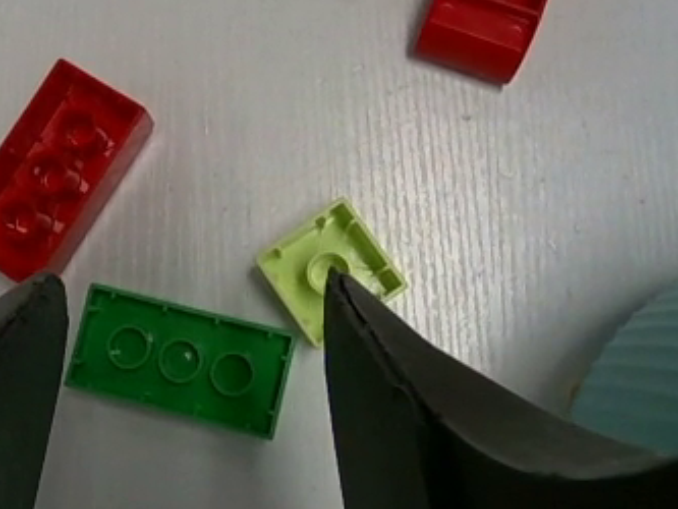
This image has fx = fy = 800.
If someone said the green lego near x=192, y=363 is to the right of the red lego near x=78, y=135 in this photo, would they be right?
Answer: yes
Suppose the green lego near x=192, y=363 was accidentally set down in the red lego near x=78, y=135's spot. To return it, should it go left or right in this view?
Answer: right
